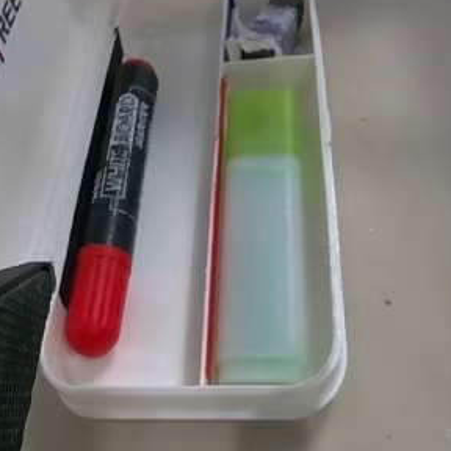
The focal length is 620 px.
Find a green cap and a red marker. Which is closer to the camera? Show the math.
Green cap: pixel (262, 116), depth ≈ 22.2 cm
Red marker: pixel (96, 312), depth ≈ 17.9 cm
Comparison: 17.9 < 22.2
Answer: red marker
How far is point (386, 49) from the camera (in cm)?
24.7
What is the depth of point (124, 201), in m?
0.200
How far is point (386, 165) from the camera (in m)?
0.213
